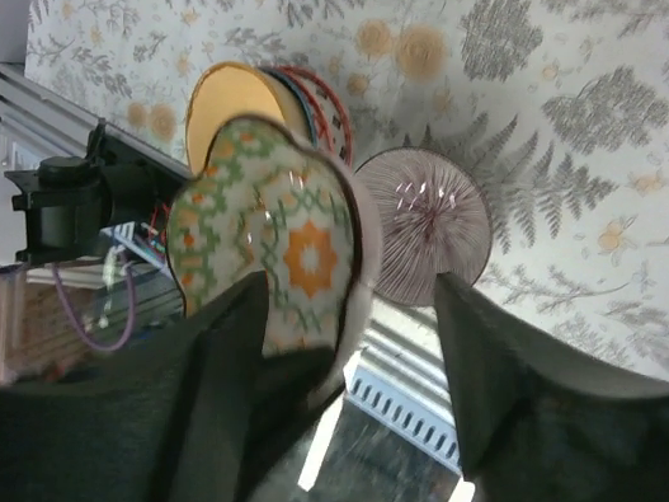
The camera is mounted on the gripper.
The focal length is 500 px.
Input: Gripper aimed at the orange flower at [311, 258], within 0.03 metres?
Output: yes
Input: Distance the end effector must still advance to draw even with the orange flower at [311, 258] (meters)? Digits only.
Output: 0.010
